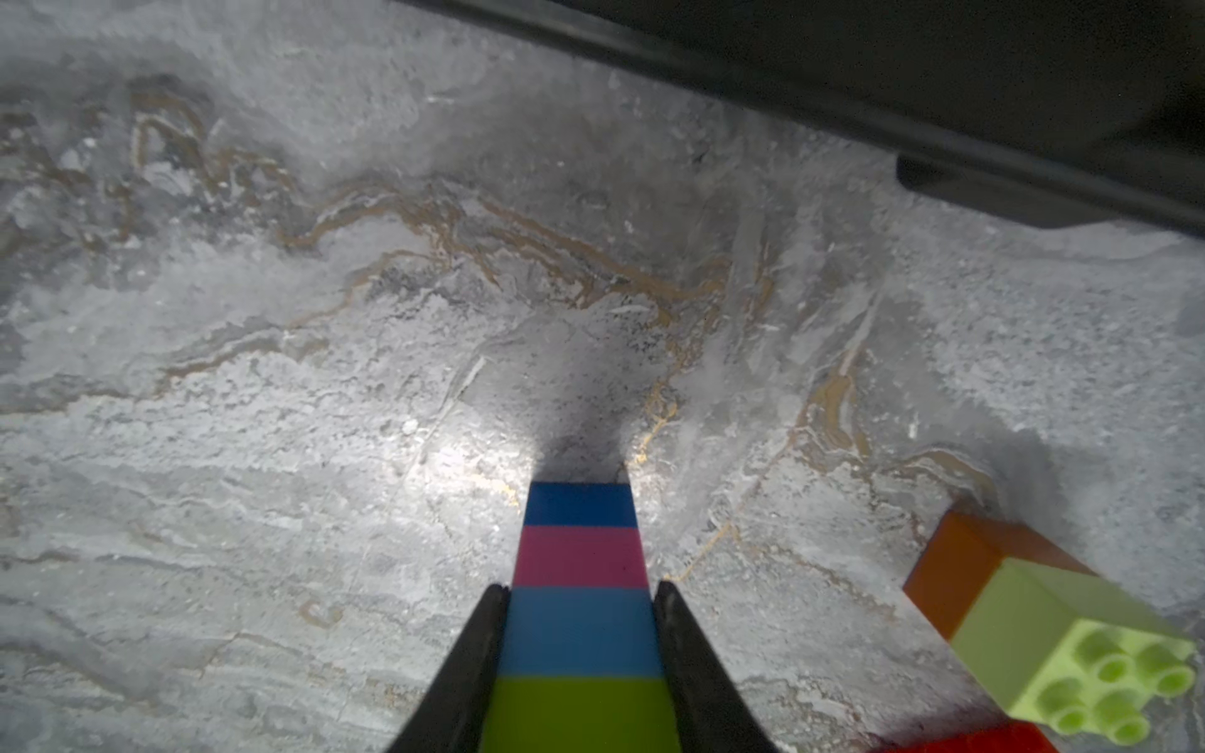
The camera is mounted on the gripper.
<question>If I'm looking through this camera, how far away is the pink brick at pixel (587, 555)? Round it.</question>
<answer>It's about 4 inches away.</answer>
